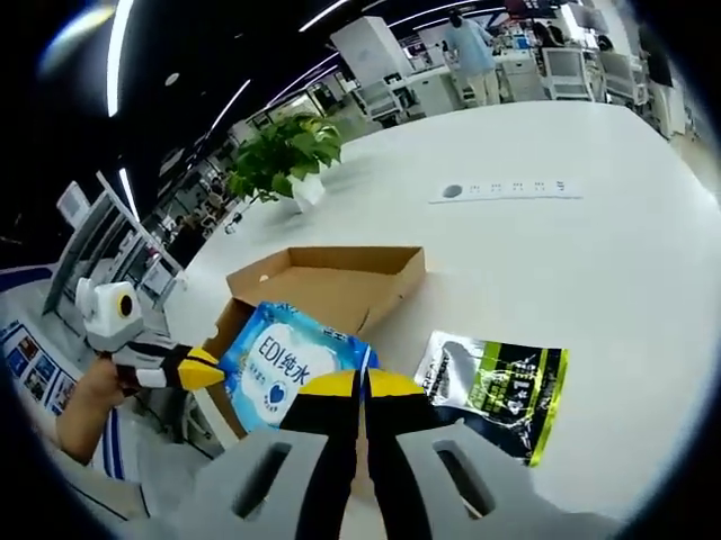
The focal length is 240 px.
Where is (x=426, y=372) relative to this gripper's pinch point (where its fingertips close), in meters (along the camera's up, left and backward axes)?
(-0.061, -0.059, -0.105)

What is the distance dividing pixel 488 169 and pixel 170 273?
2485 millimetres

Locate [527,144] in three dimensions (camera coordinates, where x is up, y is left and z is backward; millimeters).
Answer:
(278, -380, -392)

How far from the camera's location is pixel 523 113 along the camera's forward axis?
493 mm

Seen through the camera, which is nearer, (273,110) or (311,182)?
(311,182)

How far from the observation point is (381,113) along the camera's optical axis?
2716 mm

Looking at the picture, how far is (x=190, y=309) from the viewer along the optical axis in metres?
0.759

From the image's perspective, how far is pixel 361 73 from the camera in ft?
13.194

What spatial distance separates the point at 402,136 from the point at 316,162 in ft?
1.183

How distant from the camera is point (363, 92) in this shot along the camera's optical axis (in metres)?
2.569

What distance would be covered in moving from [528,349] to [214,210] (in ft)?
19.956

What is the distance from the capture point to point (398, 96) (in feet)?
8.440

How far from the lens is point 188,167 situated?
4.698 meters

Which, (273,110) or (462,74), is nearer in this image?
(462,74)

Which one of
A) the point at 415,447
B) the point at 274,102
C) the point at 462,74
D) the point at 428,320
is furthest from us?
the point at 274,102

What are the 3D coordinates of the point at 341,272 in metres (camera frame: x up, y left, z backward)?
(-0.011, 0.032, -0.387)

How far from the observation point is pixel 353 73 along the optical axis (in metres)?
4.100

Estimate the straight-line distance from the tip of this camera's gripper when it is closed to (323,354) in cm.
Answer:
4.7

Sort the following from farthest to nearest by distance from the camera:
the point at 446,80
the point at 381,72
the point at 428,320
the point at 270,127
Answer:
the point at 381,72
the point at 446,80
the point at 270,127
the point at 428,320

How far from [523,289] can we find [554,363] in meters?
0.099

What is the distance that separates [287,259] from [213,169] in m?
6.495

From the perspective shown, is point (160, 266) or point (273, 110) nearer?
point (160, 266)

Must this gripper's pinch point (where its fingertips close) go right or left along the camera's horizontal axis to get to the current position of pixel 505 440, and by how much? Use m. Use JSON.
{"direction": "right", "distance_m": 0.120}

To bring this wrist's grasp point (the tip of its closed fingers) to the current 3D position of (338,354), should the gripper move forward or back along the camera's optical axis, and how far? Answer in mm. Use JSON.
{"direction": "forward", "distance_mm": 21}

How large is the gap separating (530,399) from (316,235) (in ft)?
1.742

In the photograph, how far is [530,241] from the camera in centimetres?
26.4

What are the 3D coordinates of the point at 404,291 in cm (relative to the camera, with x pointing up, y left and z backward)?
(-3.0, -5.0, -27.1)
